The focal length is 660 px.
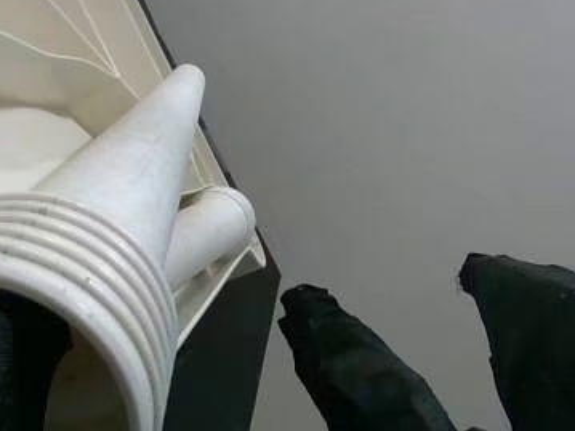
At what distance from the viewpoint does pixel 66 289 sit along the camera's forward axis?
76 millimetres

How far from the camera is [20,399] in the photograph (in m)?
0.072

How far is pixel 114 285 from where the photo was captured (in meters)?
0.083

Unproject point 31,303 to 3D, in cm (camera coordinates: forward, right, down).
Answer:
(7.8, -3.1, 1.1)

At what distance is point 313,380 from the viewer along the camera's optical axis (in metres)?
0.207

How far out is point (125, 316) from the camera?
80 mm

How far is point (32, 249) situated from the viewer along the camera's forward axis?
79 millimetres

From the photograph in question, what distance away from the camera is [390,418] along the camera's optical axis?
0.190 metres

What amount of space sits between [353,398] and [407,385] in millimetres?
16

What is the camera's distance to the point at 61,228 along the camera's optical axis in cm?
8.6

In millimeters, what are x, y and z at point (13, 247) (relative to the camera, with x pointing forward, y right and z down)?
(78, -34, 4)

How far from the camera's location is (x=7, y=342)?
7.2 centimetres

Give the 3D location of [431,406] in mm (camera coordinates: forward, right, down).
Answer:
(194, 42, 56)
